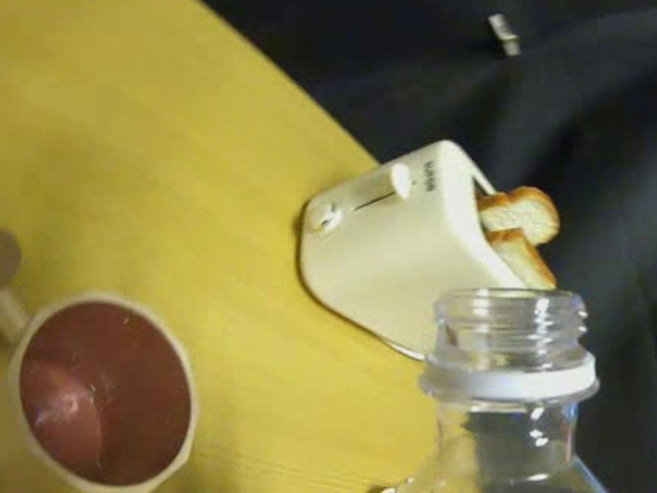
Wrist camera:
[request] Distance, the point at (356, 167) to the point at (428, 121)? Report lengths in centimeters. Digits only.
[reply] 36.9
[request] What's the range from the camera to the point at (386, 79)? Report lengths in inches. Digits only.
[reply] 41.7
